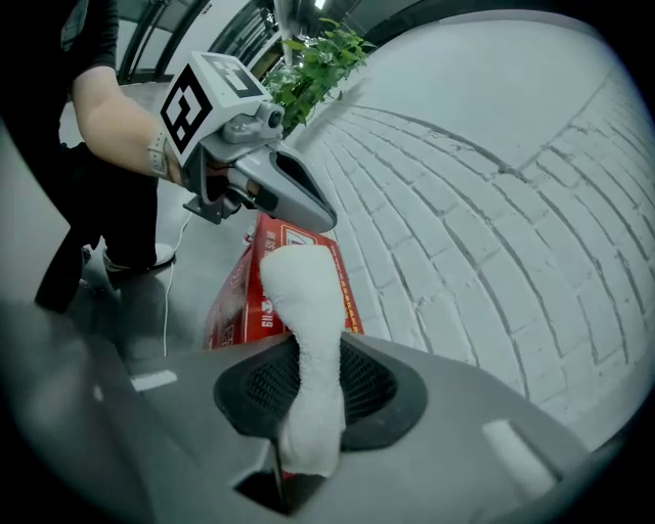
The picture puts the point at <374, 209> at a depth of 40.1cm.
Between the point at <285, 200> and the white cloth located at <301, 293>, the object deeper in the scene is the point at <285, 200>.
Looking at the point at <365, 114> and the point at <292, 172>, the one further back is the point at <365, 114>.
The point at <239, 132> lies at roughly 9.0cm from the camera.
